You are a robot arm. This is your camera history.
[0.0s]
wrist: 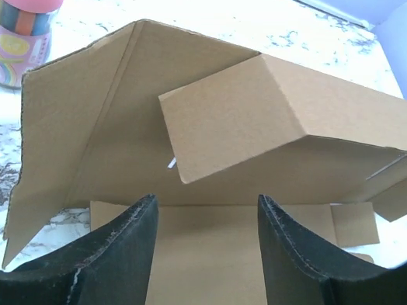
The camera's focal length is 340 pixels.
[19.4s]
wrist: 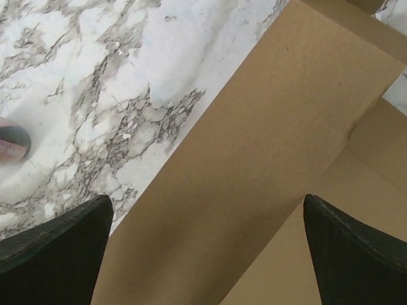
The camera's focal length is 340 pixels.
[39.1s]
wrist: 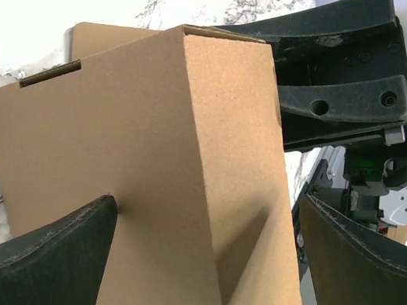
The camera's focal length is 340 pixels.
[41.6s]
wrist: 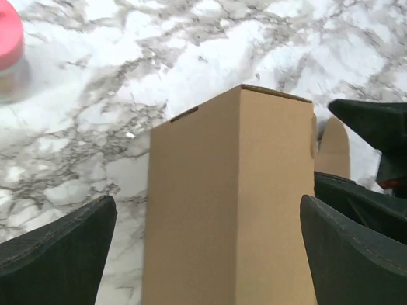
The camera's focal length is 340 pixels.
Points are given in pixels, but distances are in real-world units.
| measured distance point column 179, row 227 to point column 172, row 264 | 0.034 meters |
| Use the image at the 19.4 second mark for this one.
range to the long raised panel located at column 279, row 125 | 0.148 meters |
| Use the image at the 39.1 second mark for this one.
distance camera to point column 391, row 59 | 0.172 meters |
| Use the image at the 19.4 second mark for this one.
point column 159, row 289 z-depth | 0.156 meters |
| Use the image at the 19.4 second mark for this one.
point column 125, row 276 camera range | 0.159 meters |
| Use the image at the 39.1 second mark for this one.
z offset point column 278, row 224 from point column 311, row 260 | 0.031 meters |
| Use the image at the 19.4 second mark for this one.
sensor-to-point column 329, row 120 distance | 0.143 meters |
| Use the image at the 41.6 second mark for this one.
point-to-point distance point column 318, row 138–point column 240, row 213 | 0.316 meters |
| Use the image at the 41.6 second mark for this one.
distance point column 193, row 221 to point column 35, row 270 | 0.172 meters |
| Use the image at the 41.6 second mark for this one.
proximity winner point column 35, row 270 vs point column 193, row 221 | Point column 35, row 270 |
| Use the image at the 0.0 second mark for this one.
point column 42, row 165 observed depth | 0.159 meters |
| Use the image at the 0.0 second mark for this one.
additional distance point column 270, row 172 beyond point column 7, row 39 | 0.071 meters |
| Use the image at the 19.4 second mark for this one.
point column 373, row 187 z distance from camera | 0.322 meters |
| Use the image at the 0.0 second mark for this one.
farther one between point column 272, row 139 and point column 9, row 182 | Point column 9, row 182 |
